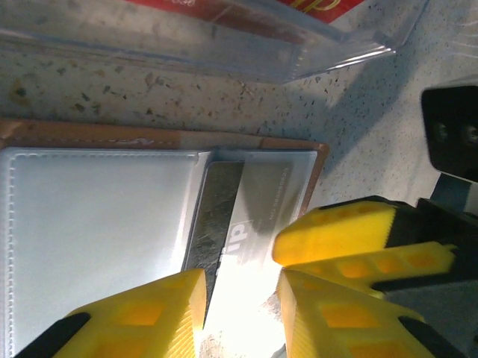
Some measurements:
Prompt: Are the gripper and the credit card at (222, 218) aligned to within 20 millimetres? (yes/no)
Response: yes

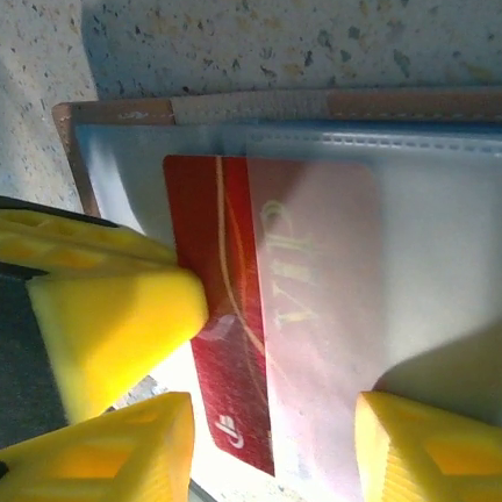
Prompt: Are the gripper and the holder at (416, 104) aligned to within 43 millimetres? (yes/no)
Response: no

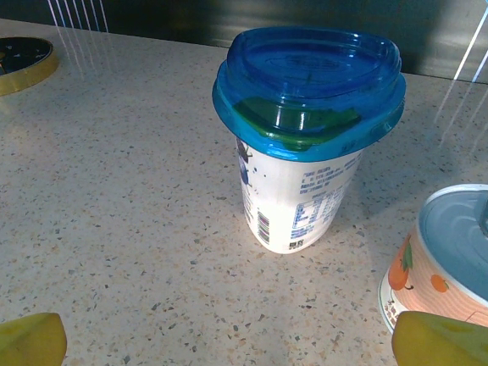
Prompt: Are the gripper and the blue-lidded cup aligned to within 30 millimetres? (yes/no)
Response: no

